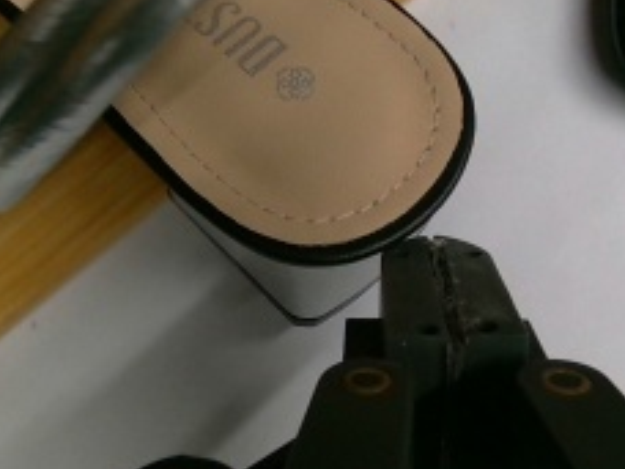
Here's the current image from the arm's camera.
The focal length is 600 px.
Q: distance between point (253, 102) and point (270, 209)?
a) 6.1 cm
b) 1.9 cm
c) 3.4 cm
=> b)
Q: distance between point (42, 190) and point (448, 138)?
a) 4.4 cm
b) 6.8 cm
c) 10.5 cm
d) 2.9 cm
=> c)
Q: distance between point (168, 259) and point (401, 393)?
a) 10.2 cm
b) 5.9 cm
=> a)
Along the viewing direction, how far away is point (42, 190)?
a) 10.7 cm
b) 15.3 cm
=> b)
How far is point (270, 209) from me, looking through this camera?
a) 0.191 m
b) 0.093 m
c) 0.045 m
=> b)
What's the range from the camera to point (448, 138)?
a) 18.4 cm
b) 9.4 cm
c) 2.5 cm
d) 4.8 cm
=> b)
